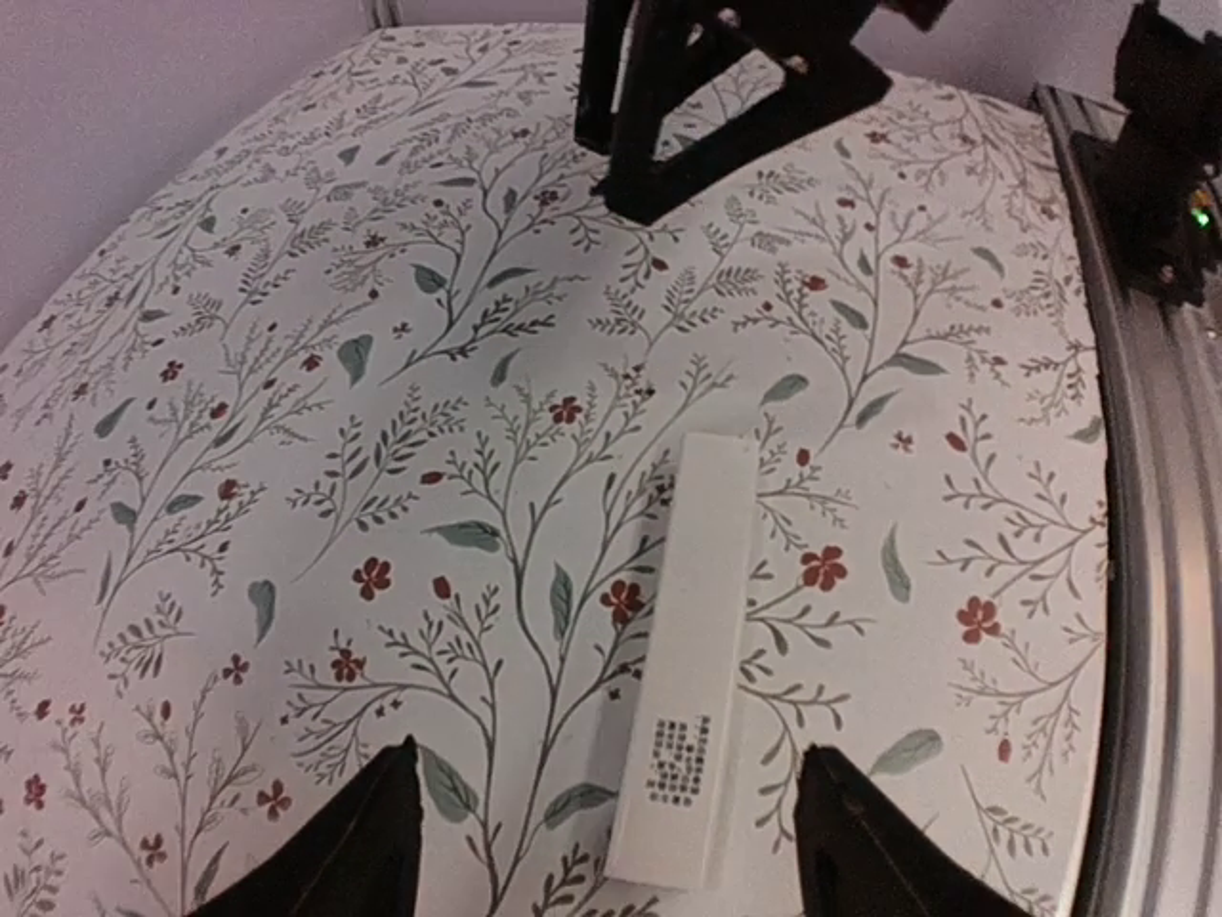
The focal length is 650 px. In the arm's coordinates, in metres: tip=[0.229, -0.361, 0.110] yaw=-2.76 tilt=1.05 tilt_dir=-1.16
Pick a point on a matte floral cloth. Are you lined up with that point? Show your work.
Matte floral cloth: at (346, 421)
Going straight down, the gripper lands at: (625, 808)
Offset right in the image ≈ -0.125 m
Offset up in the image ≈ 0.160 m
Image right, in the arm's axes = (cos(yaw), sin(yaw)) = (cos(-2.76), sin(-2.76)) = (-0.928, -0.372)
Image up, in the arm's axes = (-sin(yaw), cos(yaw)) = (0.372, -0.928)
Move = offset right · image right + offset up · image up = -0.125 · (-0.928, -0.372) + 0.160 · (0.372, -0.928) = (0.176, -0.102) m
Target = tip + move = (0.229, -0.361) + (0.176, -0.102) = (0.405, -0.463) m
Length of the move = √(0.176² + (-0.102)²) = 0.203 m
Lined up (within 0.02 m)? 0.203 ≥ 0.02, so no
